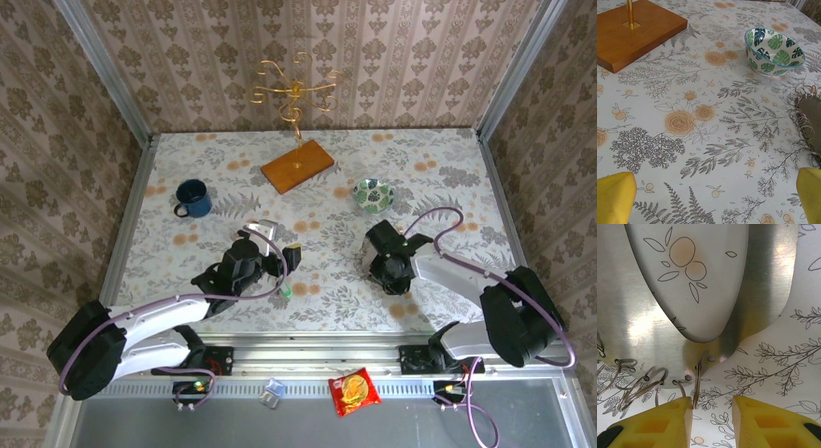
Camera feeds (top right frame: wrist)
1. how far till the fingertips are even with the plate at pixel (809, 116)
0.209m
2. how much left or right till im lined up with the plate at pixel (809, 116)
0.164m right
